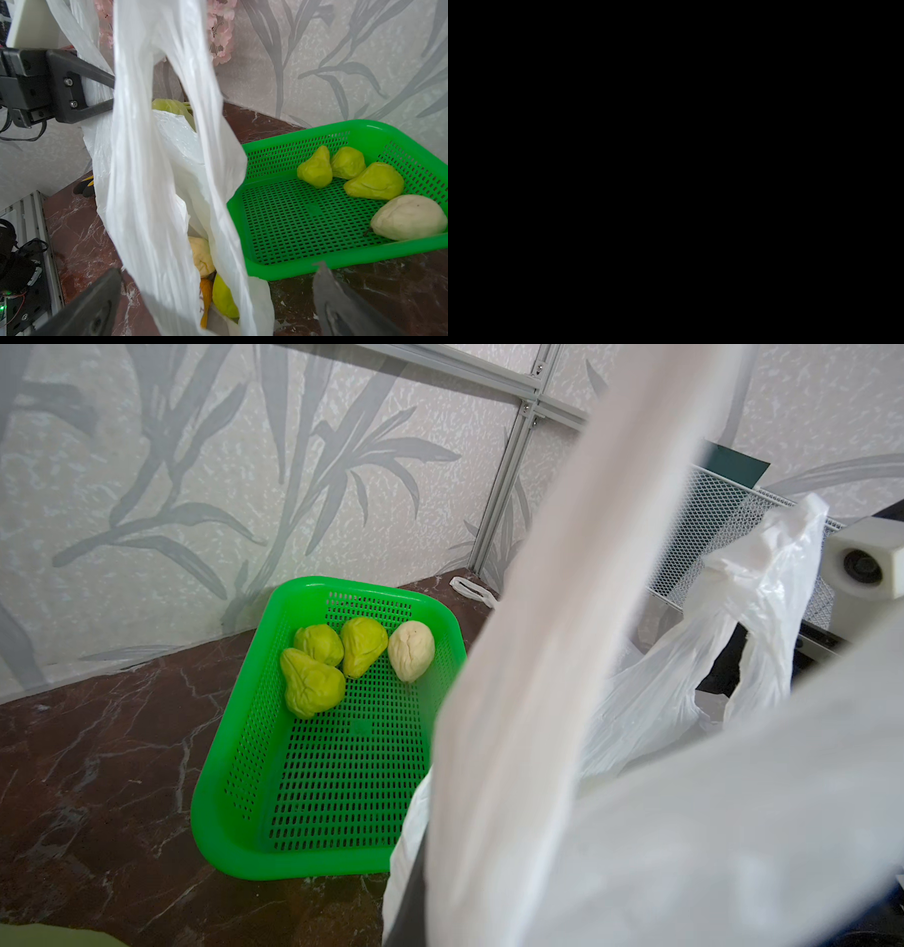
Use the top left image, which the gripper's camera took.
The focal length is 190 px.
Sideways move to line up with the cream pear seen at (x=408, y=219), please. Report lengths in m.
To be in line with the cream pear seen at (x=408, y=219), the fingertips should slide 0.300 m right.
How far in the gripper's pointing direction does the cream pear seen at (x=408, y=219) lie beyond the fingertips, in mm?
Measured along the approach axis, the fingertips are short of the cream pear seen at (x=408, y=219) by 174 mm.
